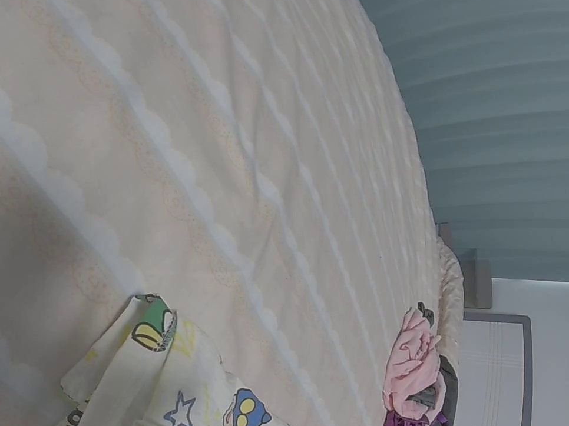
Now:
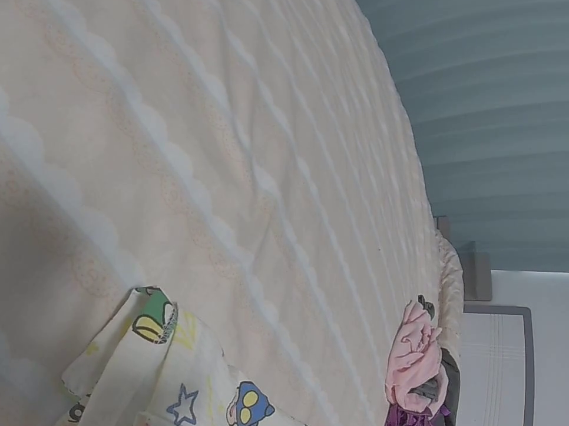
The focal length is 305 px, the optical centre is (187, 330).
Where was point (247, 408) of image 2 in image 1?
[244, 415]
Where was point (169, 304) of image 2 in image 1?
[169, 312]
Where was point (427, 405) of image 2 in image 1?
[425, 412]
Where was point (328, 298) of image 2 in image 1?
[327, 305]
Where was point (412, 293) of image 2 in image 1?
[412, 301]
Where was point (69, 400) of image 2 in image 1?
[68, 406]
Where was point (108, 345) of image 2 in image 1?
[107, 352]
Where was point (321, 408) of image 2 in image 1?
[318, 415]
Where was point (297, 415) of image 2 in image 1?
[293, 422]
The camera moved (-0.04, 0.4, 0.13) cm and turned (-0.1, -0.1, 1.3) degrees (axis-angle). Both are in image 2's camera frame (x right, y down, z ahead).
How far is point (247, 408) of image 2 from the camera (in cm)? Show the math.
Same point in image 1: (244, 415)
Lens distortion: small
Without the rotation = (244, 415) rotated by (0.1, 0.1, -1.3) degrees = (246, 413)
Parallax in y = 413 - 408 = 5 px, too small to triangulate
Depth ≈ 23.0 cm
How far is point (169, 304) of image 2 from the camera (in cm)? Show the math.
Same point in image 1: (169, 312)
Lens distortion: small
Without the rotation = (169, 312) rotated by (0.1, 0.1, -1.3) degrees = (169, 312)
Parallax in y = 312 - 304 = 8 px, too small to triangulate
Depth ≈ 15.2 cm
